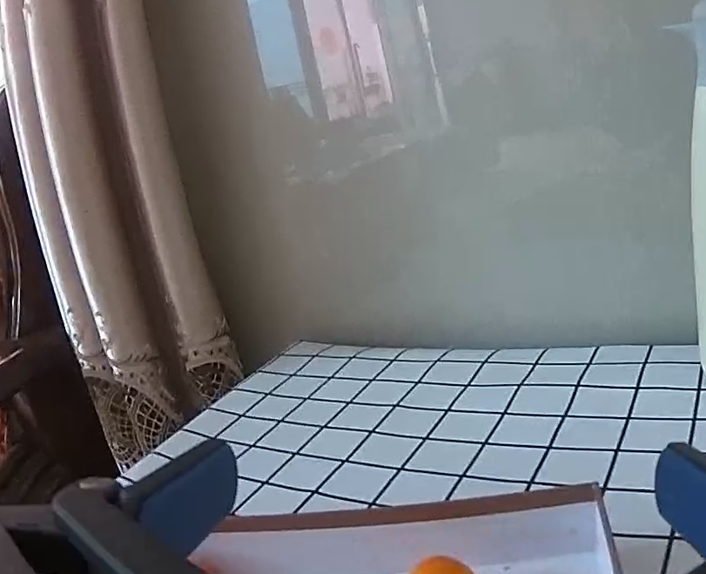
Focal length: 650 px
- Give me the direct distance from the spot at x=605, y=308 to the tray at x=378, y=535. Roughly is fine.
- 31 centimetres
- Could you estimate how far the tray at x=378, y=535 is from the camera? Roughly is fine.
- 32 centimetres
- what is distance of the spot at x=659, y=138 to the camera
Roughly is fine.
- 45 centimetres
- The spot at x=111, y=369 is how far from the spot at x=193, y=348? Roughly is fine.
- 10 centimetres
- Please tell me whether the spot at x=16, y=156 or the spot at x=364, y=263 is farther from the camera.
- The spot at x=16, y=156
